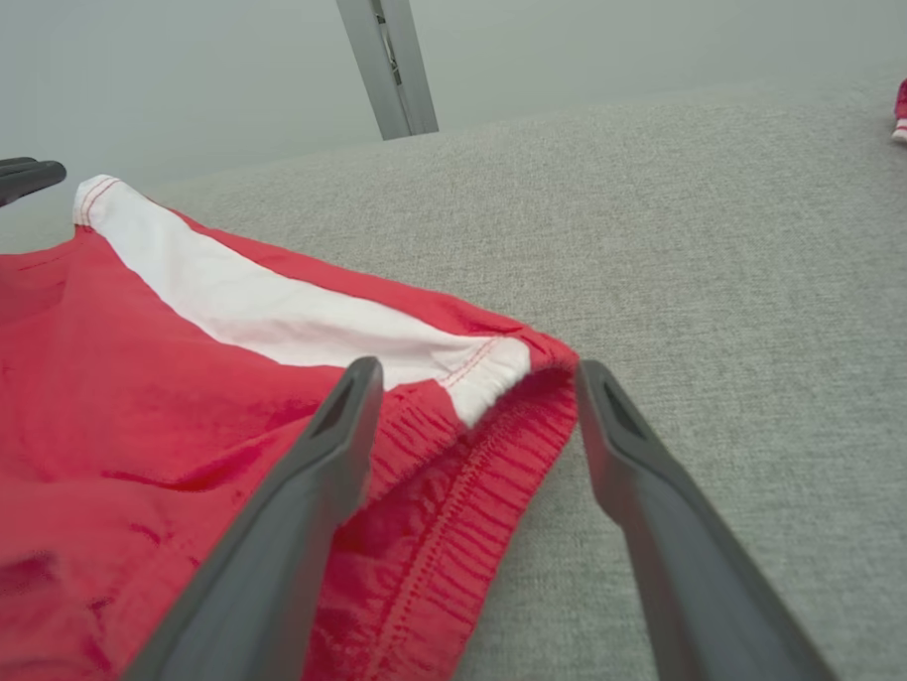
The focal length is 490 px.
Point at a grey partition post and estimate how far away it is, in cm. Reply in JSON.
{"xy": [374, 8], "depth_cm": 55.1}
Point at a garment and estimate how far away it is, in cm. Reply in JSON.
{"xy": [145, 306], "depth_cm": 20.3}
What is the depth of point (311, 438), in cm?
8.5
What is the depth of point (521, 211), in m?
0.225
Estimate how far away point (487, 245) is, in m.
0.210
